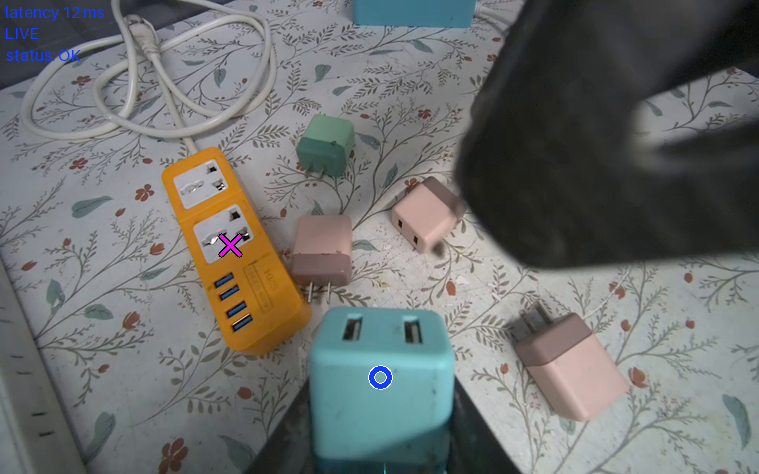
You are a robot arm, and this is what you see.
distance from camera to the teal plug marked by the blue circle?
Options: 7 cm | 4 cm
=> 7 cm
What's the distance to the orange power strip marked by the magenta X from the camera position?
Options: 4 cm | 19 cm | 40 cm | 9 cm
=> 19 cm
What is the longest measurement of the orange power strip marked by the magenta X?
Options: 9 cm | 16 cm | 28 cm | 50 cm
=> 16 cm
